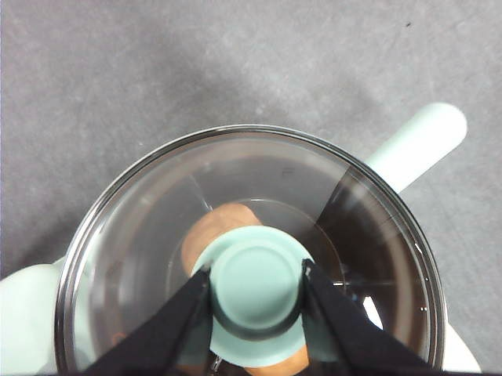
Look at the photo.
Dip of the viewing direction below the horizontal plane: 75°
